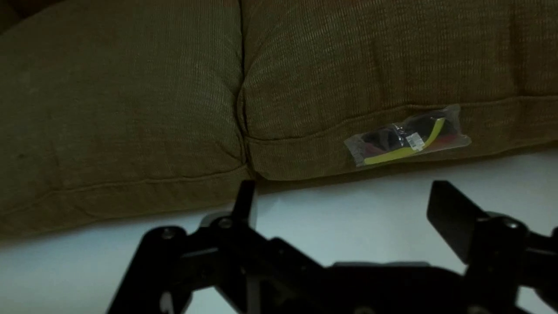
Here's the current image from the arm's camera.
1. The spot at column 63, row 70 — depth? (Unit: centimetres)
53.6 cm
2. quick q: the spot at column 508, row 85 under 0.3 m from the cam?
nope
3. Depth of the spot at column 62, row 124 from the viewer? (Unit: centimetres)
51.1 cm
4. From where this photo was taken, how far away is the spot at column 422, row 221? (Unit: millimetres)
554 mm
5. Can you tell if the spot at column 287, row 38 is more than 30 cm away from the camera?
yep
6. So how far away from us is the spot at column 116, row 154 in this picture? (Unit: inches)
19.9 in
